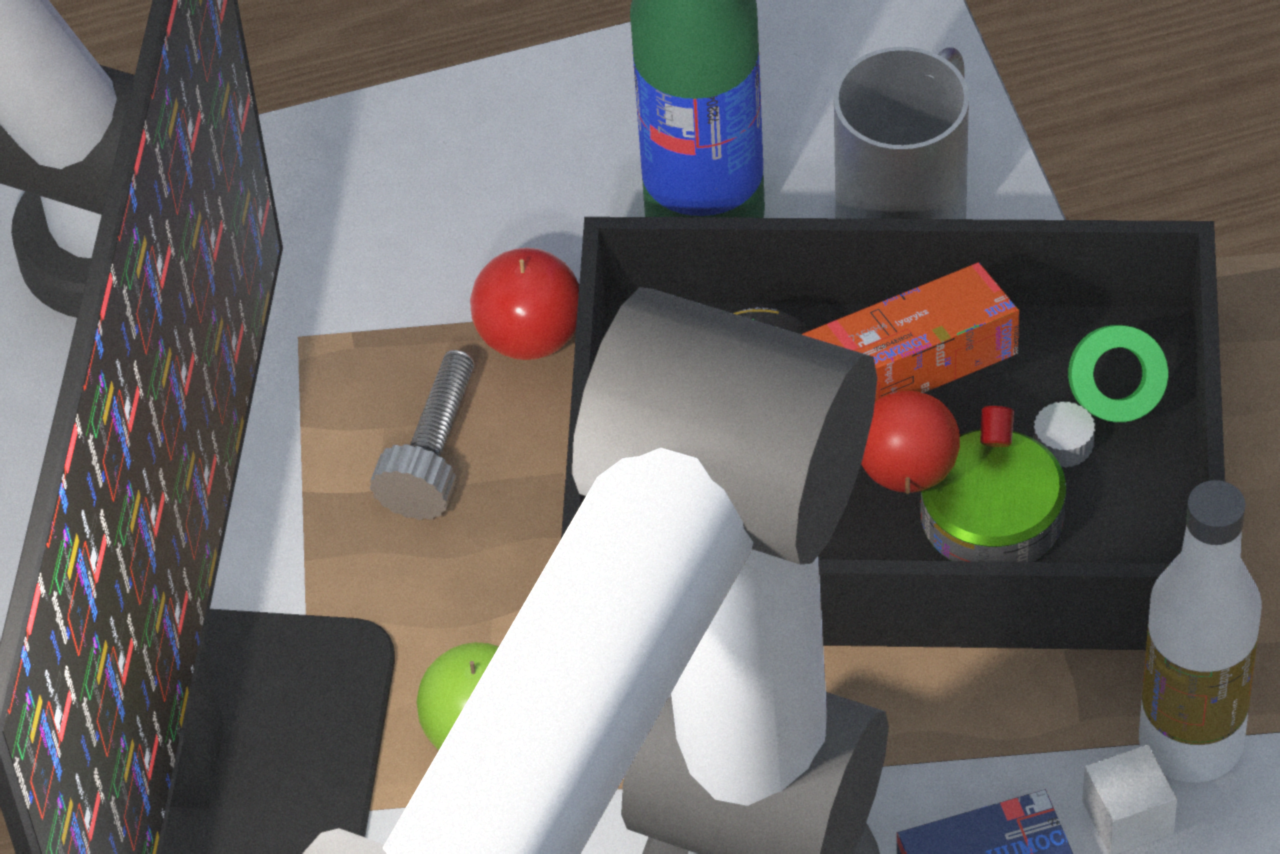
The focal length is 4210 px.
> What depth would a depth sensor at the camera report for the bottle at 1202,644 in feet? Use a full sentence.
In this image, the depth of the bottle at 1202,644 is roughly 7.5 ft.
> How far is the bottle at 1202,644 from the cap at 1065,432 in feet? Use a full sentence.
The bottle at 1202,644 and the cap at 1065,432 sit about 0.9 ft from each other.
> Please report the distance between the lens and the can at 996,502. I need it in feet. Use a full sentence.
The camera sees the can at 996,502 at a depth of 8.1 ft.
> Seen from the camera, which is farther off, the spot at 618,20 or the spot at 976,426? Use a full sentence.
In terms of distance to the camera, between the spot at 618,20 and the spot at 976,426 the larger belongs to the spot at 618,20.
